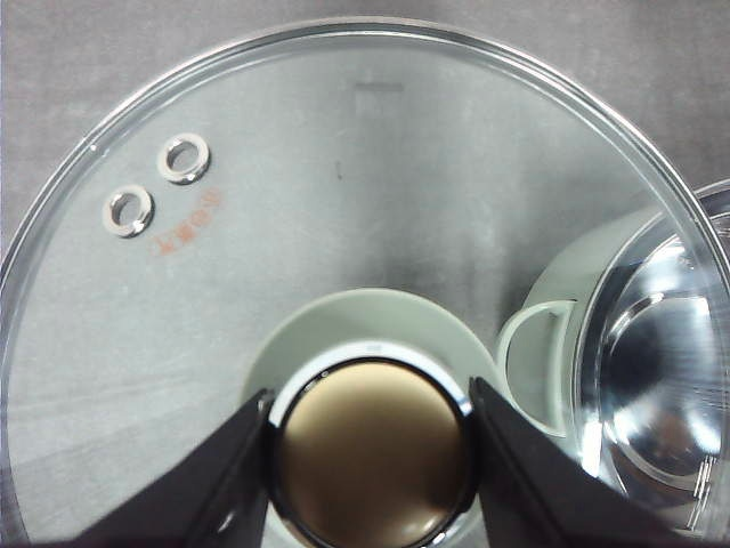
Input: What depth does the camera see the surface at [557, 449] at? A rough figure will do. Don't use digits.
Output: Eight centimetres
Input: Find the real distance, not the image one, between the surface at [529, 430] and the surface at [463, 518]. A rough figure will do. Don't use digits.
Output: Two centimetres
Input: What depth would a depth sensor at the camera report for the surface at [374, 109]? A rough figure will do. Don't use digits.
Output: Forty-four centimetres
